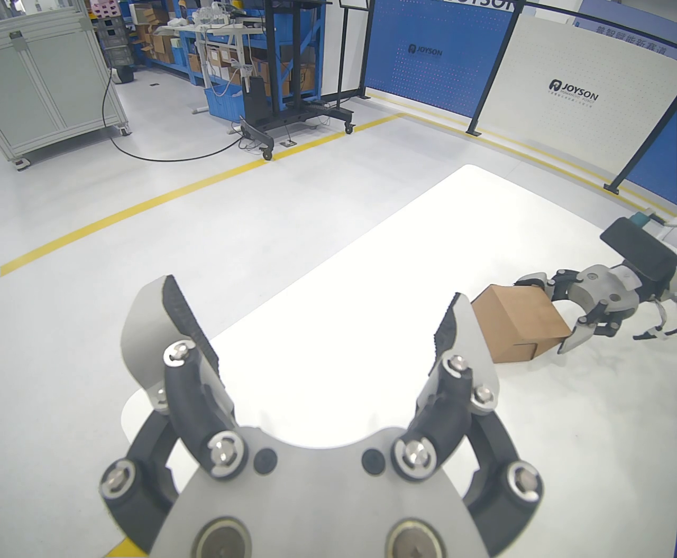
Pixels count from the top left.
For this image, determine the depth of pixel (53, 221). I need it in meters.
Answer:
1.366 meters.
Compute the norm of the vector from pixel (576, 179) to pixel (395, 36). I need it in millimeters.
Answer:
2413 millimeters.
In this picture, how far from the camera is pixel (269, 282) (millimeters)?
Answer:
1181 millimeters.
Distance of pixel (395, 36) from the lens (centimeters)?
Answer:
265.3 centimeters.
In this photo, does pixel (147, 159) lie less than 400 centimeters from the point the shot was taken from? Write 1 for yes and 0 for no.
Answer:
1
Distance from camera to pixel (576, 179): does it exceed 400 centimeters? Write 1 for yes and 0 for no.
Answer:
0
